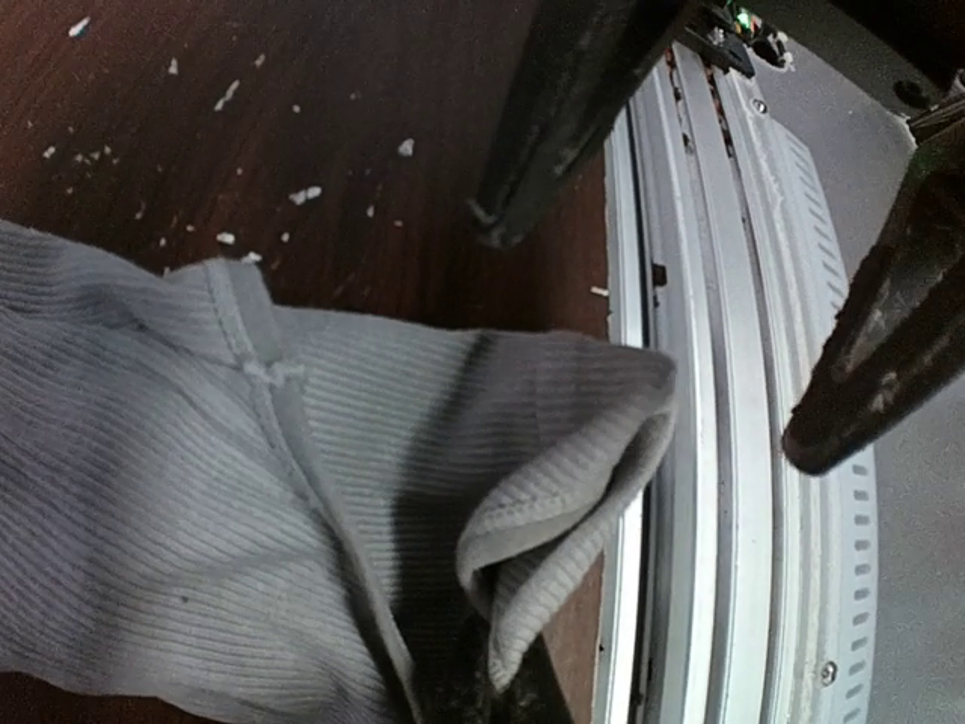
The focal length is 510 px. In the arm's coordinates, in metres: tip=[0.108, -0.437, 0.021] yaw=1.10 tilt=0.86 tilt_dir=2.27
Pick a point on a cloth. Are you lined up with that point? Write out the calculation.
Cloth: pixel (181, 527)
Where the gripper would land if it went straight down: (480, 627)
Offset right in the picture ≈ -0.061 m
Offset up in the picture ≈ 0.018 m
Picture right, in the arm's axes = (cos(yaw), sin(yaw)) = (cos(1.10), sin(1.10)) = (0.454, 0.891)
Picture up, in the arm's axes = (-sin(yaw), cos(yaw)) = (-0.891, 0.454)
Move = offset right × picture right + offset up × picture up = -0.061 × (0.454, 0.891) + 0.018 × (-0.891, 0.454) = (-0.044, -0.046) m
New position = tip + move = (0.108, -0.437) + (-0.044, -0.046) = (0.064, -0.483) m
Length of the move = √((-0.044)² + (-0.046)²) = 0.064 m
Lined up (within 0.02 m)? 0.064 ≥ 0.02, so no
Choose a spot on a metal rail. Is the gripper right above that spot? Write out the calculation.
Metal rail: pixel (710, 454)
Where the gripper would land if it went straight down: (480, 627)
Offset right in the picture ≈ 0.077 m
Offset up in the picture ≈ 0.045 m
Picture right, in the arm's axes = (cos(yaw), sin(yaw)) = (cos(1.10), sin(1.10)) = (0.454, 0.891)
Picture up, in the arm's axes = (-sin(yaw), cos(yaw)) = (-0.891, 0.454)
Move = offset right × picture right + offset up × picture up = 0.077 × (0.454, 0.891) + 0.045 × (-0.891, 0.454) = (-0.005, 0.089) m
New position = tip + move = (0.108, -0.437) + (-0.005, 0.089) = (0.103, -0.348) m
Length of the move = √((-0.005)² + 0.089²) = 0.089 m
Lined up (within 0.02 m)? 0.089 ≥ 0.02, so no
